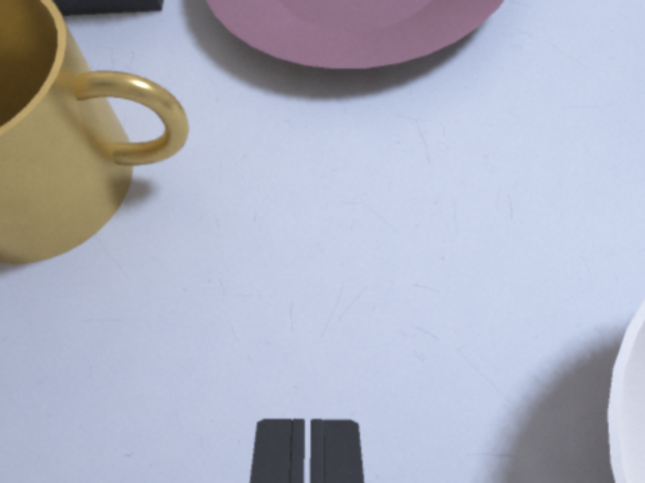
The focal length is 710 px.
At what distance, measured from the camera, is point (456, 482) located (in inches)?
9.71

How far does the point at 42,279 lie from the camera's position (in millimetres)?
298

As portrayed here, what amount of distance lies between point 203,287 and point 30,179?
79mm

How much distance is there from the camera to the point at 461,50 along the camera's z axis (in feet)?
1.106

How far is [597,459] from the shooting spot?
246 mm

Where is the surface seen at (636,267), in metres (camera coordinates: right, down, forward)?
(0.122, 0.010, 0.278)

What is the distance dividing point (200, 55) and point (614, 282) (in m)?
0.218

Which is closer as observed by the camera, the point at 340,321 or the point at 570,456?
the point at 570,456

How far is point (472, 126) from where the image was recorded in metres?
0.316

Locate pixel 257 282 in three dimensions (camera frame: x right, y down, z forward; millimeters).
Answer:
(-27, 17, 289)

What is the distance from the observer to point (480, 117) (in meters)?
0.318

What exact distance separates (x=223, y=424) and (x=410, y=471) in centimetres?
7.0

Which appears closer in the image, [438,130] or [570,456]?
[570,456]

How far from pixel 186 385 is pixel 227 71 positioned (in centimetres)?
15.7

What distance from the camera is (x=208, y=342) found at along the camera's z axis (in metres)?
0.279

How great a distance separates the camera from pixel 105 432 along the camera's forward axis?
0.265 meters

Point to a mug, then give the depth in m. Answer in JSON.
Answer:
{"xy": [30, 161], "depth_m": 0.254}
